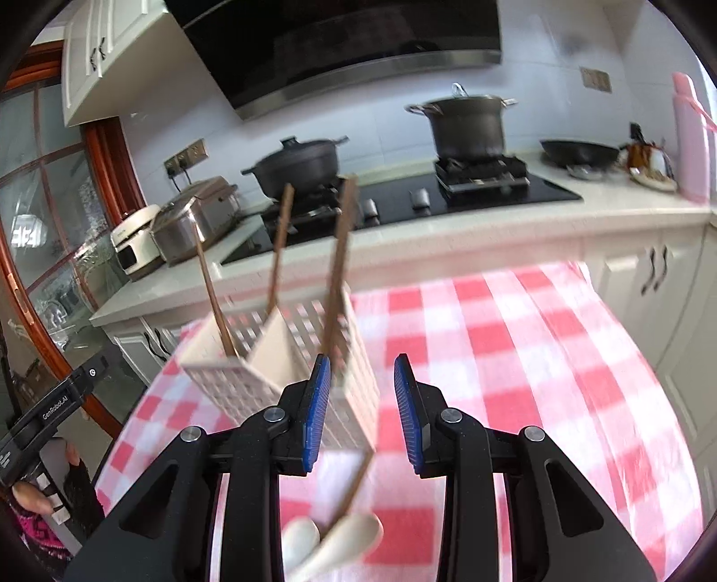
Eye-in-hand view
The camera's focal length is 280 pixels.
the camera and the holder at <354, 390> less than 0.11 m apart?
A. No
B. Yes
A
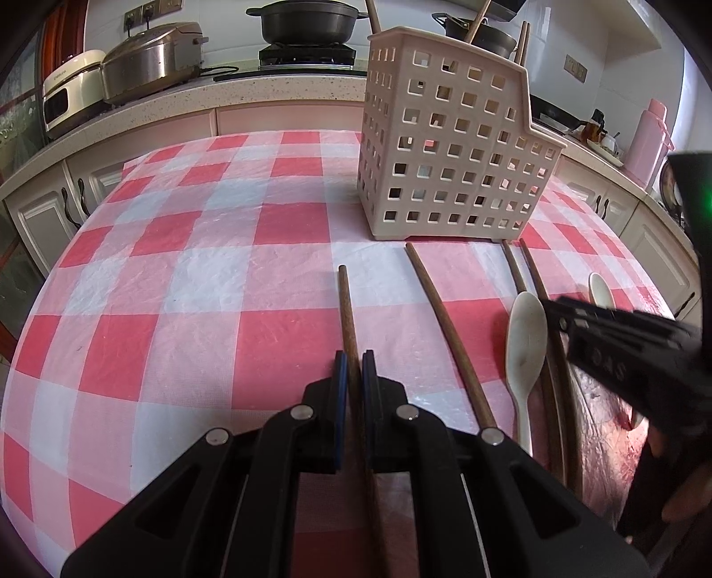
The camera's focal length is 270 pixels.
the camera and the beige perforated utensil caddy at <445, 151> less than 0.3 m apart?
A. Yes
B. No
A
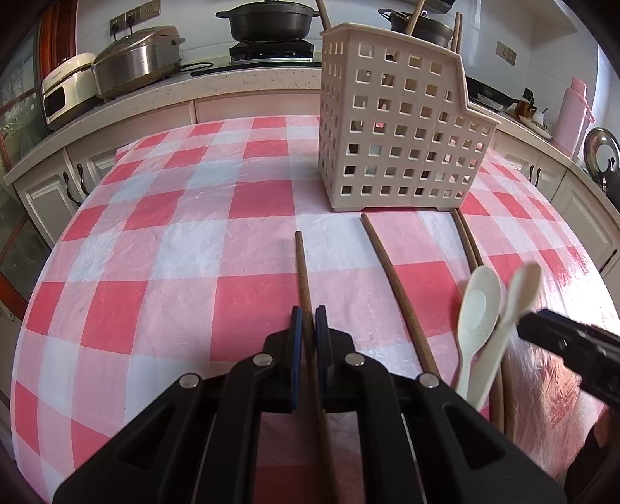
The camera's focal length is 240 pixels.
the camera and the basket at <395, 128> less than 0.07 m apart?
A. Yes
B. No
B
